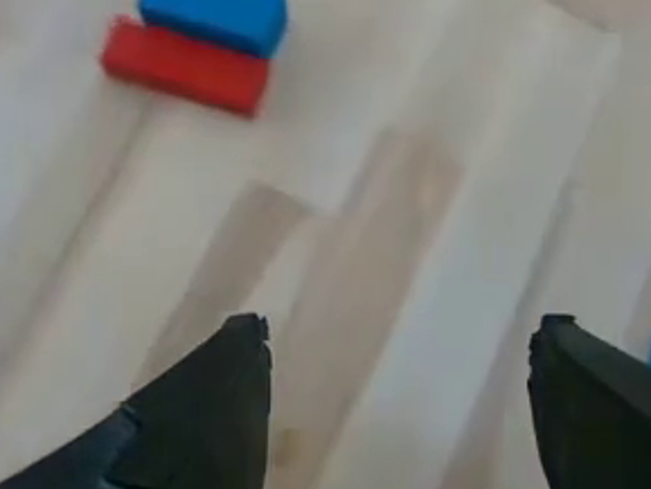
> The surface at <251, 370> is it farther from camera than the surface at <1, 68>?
no
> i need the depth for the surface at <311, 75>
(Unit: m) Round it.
0.34m
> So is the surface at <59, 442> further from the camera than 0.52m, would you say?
no
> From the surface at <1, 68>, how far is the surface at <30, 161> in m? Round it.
0.05m
